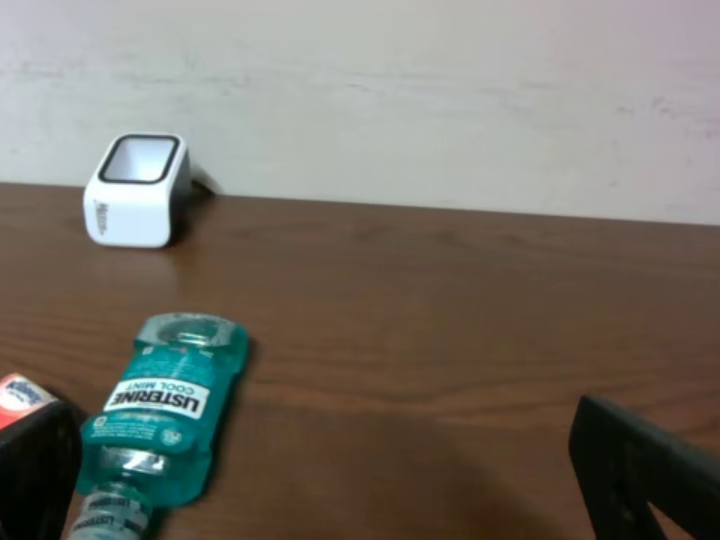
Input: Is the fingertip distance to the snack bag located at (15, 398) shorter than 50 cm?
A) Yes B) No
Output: A) Yes
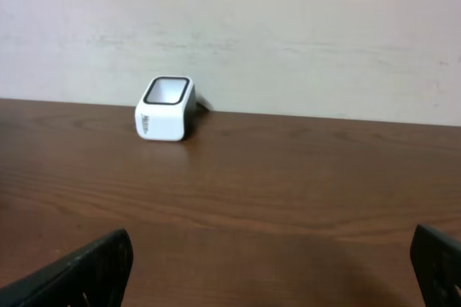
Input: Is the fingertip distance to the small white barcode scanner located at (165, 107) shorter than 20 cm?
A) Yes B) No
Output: B) No
